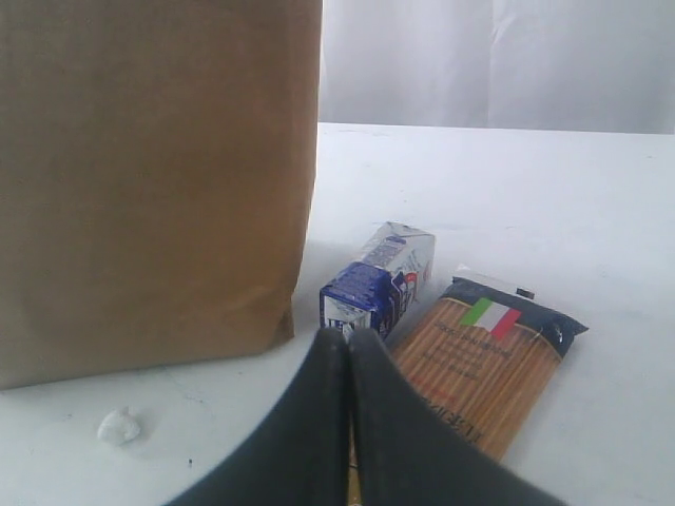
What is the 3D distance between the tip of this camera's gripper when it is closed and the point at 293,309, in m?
0.290

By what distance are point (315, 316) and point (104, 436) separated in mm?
159

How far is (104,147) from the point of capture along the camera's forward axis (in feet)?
0.863

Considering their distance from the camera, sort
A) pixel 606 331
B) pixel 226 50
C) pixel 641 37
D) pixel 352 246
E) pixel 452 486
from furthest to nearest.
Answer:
pixel 641 37
pixel 352 246
pixel 606 331
pixel 226 50
pixel 452 486

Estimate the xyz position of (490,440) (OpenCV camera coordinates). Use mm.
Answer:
(81, 110, 274)

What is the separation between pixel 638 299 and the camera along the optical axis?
38.6 cm

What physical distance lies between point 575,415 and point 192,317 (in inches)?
9.40

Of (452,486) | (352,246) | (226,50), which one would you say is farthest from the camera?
(352,246)

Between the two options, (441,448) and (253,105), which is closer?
(441,448)

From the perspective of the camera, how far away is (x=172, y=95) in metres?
0.254

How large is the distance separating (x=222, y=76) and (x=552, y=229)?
341mm

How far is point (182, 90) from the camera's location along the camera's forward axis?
9.98 inches

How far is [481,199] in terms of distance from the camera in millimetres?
525

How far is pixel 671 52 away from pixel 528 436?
0.552 metres

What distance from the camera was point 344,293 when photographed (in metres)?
0.341

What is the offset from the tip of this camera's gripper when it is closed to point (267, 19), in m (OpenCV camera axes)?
(-0.034, -0.133, 0.126)

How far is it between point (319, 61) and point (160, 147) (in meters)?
0.093

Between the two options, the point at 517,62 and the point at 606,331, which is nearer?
the point at 606,331

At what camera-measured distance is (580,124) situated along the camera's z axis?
70.6 centimetres

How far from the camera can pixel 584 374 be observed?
0.331 m

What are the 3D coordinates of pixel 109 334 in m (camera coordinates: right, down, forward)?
(-0.143, 0.066, 0.330)

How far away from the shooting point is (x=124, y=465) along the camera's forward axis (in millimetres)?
300

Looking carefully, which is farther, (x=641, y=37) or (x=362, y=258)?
(x=641, y=37)

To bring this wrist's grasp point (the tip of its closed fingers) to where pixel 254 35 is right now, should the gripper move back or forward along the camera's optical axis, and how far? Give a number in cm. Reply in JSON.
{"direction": "forward", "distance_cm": 12.8}

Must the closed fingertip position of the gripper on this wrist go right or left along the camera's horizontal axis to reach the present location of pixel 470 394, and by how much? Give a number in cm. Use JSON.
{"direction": "right", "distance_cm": 7.4}

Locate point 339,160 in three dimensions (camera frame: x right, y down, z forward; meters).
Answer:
(0.003, -0.086, 0.635)

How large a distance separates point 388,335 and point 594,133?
440 mm
